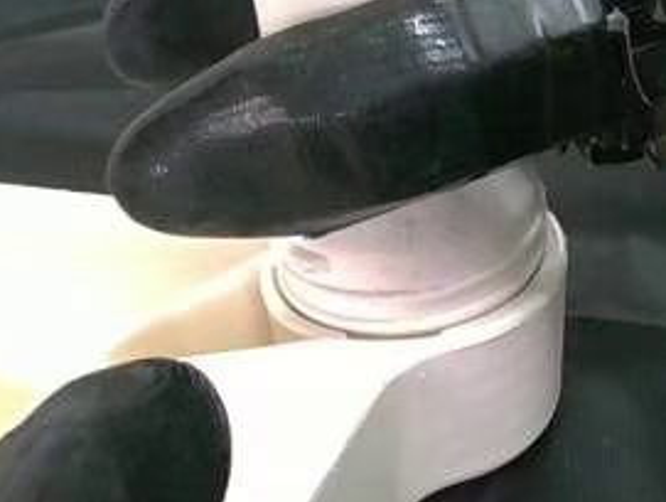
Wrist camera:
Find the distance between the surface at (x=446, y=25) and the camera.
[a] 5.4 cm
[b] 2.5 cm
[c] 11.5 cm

[c] 11.5 cm

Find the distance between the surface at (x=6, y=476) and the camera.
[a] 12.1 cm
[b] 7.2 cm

[b] 7.2 cm

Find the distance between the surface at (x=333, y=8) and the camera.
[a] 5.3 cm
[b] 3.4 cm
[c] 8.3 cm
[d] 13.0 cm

[d] 13.0 cm

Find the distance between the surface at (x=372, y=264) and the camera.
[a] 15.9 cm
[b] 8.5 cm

[a] 15.9 cm

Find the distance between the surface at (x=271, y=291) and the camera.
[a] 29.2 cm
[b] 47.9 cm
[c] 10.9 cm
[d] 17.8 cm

[d] 17.8 cm

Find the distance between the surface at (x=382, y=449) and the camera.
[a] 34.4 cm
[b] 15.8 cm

[b] 15.8 cm

